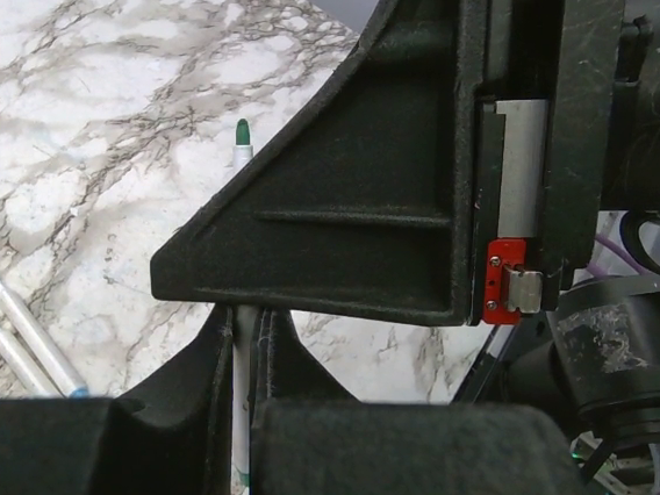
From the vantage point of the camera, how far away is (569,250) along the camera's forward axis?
0.345ft

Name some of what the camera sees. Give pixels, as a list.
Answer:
- slim green-tipped pen [242,137]

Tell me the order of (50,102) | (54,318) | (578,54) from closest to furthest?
(578,54)
(54,318)
(50,102)

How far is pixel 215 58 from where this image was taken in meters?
0.492

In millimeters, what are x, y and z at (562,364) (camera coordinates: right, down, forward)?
(134, 68, 308)

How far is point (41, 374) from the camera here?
30.0 cm

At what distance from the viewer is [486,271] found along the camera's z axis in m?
0.112

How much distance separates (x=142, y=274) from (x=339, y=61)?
32.2cm

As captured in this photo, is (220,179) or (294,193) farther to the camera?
(220,179)

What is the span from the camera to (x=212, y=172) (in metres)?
0.422

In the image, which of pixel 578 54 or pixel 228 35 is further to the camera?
pixel 228 35

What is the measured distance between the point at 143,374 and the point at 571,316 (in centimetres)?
26.7

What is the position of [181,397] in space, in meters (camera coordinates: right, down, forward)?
(-0.023, 0.023, 0.075)

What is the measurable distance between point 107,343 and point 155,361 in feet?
0.114

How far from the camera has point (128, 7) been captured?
1.624 ft

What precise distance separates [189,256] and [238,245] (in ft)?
0.047

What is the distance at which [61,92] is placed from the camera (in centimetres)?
41.9

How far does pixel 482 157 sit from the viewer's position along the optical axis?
0.346 ft
